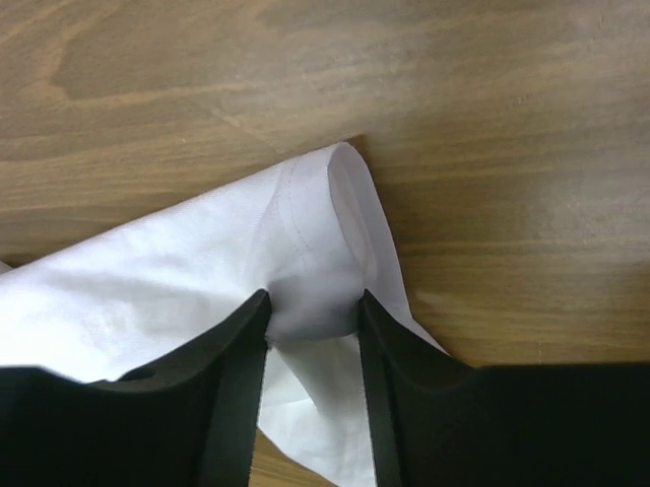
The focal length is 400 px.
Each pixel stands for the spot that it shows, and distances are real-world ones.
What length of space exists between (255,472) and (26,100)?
24.3 centimetres

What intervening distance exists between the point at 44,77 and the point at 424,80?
0.164m

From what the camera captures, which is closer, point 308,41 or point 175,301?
point 308,41

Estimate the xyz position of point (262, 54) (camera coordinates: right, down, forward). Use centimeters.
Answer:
(-2.2, -6.5, 13.5)

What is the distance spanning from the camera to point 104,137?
175 mm

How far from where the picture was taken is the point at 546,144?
0.383 feet

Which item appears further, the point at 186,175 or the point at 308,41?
the point at 186,175

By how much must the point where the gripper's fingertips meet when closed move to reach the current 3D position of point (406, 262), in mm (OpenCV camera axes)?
(36, -13, 1)

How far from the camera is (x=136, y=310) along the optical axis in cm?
18.0

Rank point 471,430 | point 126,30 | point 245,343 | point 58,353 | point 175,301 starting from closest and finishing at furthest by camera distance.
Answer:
point 471,430 < point 245,343 < point 126,30 < point 175,301 < point 58,353

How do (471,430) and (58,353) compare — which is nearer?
(471,430)

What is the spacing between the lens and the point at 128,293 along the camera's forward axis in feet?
0.588

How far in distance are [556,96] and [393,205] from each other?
0.191ft

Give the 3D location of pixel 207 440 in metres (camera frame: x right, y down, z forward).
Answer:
(-0.022, 0.036, 0.072)

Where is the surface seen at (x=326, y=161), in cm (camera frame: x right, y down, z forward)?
(0.0, -2.6, 12.4)

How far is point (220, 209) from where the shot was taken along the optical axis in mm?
154

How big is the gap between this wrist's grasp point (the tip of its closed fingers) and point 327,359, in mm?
24

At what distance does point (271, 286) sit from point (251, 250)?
0.018 m

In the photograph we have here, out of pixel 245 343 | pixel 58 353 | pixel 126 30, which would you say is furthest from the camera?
pixel 58 353

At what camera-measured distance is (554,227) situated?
126mm

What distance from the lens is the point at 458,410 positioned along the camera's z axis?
0.135ft

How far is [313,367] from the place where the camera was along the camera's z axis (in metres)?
0.149

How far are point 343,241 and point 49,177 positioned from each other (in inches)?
6.60

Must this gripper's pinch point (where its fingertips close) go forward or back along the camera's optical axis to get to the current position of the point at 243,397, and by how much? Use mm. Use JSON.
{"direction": "back", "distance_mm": 49}

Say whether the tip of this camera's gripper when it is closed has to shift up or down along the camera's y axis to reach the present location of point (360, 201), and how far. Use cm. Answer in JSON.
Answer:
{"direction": "up", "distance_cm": 3.5}

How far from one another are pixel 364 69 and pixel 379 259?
0.063 meters

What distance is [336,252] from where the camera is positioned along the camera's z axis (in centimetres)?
12.7
